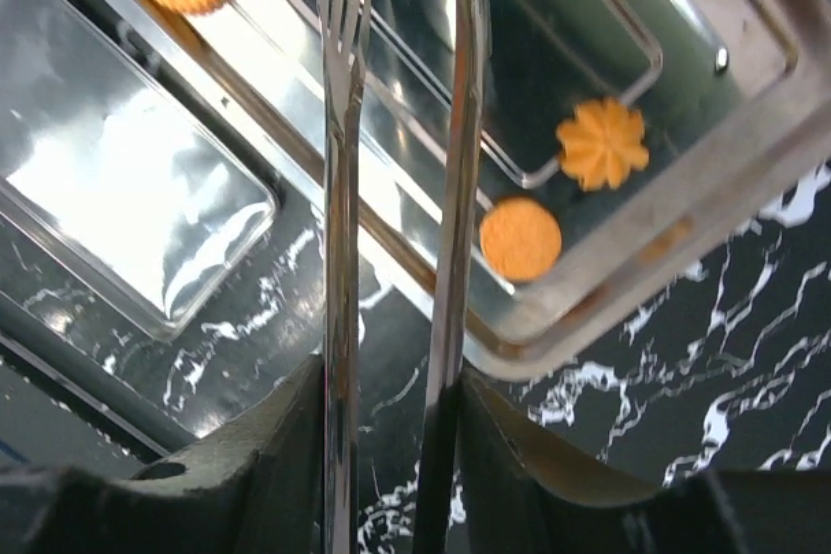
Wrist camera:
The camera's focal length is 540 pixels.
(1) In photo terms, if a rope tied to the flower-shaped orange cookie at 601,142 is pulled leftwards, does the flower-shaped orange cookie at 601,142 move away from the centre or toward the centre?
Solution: toward the centre
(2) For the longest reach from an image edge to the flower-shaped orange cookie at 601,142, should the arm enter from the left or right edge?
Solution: left
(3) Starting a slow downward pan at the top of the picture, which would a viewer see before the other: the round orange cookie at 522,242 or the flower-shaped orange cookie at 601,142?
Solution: the flower-shaped orange cookie
